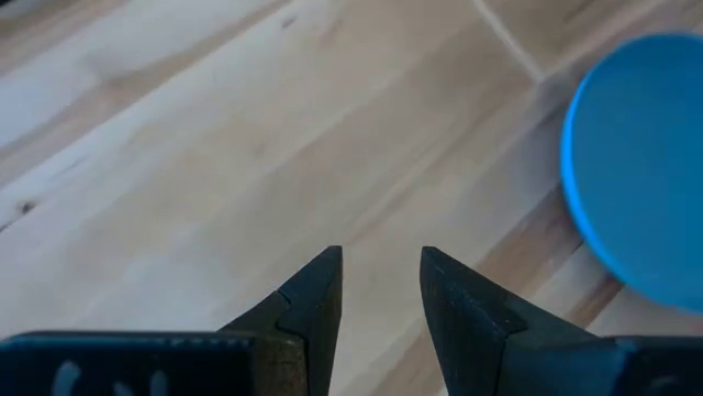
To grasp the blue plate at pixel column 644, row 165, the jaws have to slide right.
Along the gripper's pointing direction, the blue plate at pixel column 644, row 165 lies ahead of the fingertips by 16.7 cm.
